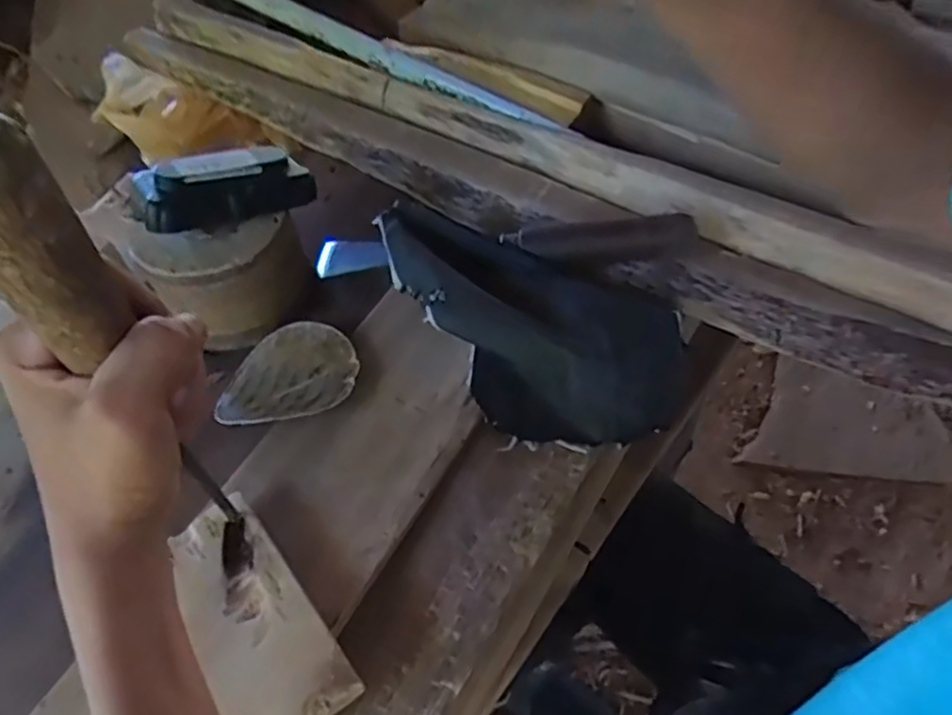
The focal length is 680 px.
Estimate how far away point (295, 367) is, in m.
0.428
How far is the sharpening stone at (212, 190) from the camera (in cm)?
43.2
